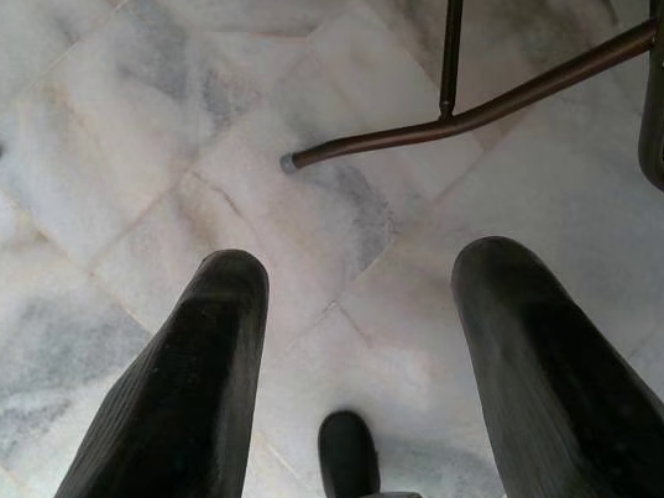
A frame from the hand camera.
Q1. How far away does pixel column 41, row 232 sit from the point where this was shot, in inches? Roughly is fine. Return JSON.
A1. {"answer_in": 27}

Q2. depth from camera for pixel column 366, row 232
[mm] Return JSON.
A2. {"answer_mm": 682}

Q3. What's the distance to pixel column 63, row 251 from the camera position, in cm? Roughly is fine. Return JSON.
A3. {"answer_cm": 68}

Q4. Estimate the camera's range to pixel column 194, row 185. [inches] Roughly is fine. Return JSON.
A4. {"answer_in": 27}

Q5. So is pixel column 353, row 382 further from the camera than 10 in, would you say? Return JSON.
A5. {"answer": true}

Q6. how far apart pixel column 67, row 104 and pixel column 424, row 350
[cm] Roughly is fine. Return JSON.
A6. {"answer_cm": 61}

